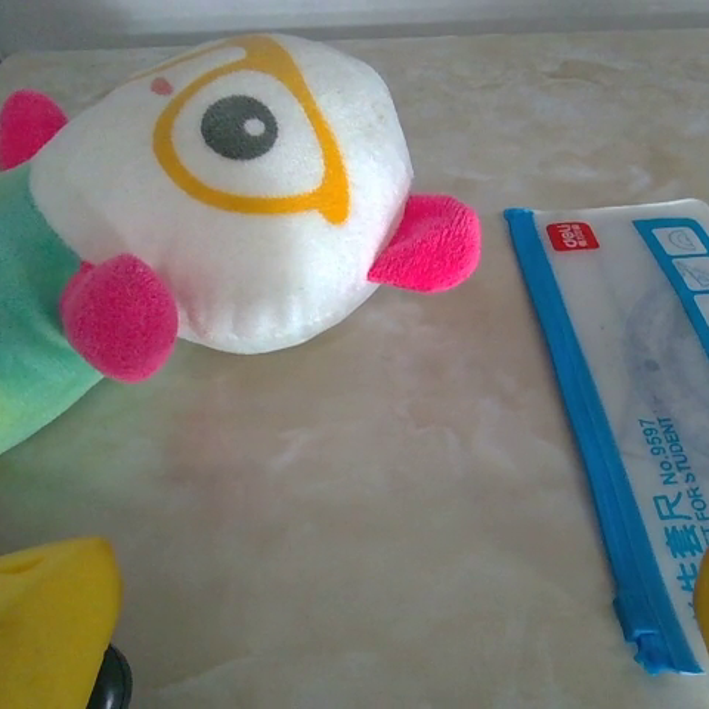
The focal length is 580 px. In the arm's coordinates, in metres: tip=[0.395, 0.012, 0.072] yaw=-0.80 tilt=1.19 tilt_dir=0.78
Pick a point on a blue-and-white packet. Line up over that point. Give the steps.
Blue-and-white packet: pixel (692, 429)
Spot straight below the gripper: (407, 671)
Offset right in the image ≈ 0.085 m
Offset up in the image ≈ 0.063 m
Image right, in the arm's axes = (cos(yaw), sin(yaw)) = (cos(-0.80), sin(-0.80)) = (0.697, -0.717)
Image up, in the arm's axes = (-sin(yaw), cos(yaw)) = (0.717, 0.697)
Move = offset right × image right + offset up × image up = 0.085 × (0.697, -0.717) + 0.063 × (0.717, 0.697) = (0.104, -0.017) m
Target = tip + move = (0.395, 0.012) + (0.104, -0.017) = (0.499, -0.005) m
Distance to move = √(0.104² + (-0.017)²) = 0.105 m
Lined up before the move (within 0.02 m)? 0.105 ≥ 0.02, so no
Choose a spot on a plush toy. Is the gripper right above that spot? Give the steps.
Plush toy: pixel (234, 191)
Spot straight below the gripper: (407, 671)
Offset right in the image ≈ -0.046 m
Offset up in the image ≈ 0.098 m
Image right, in the arm's axes = (cos(yaw), sin(yaw)) = (cos(-0.80), sin(-0.80)) = (0.697, -0.717)
Image up, in the arm's axes = (-sin(yaw), cos(yaw)) = (0.717, 0.697)
Move = offset right × image right + offset up × image up = -0.046 × (0.697, -0.717) + 0.098 × (0.717, 0.697) = (0.038, 0.101) m
Target = tip + move = (0.395, 0.012) + (0.038, 0.101) = (0.433, 0.113) m
Distance to move = √(0.038² + 0.101²) = 0.108 m
Lined up (within 0.02 m)? 0.108 ≥ 0.02, so no
